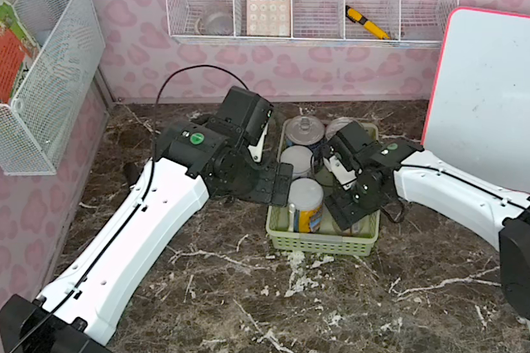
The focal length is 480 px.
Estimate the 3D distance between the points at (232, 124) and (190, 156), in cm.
8.8
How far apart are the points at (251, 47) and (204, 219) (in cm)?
42.6
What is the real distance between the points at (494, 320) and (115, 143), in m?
0.907
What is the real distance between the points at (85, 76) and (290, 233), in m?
0.498
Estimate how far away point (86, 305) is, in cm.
42.4
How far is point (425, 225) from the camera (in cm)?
100.3
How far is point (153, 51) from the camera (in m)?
1.164
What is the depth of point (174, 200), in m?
0.489
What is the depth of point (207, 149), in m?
0.522
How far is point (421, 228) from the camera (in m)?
0.995
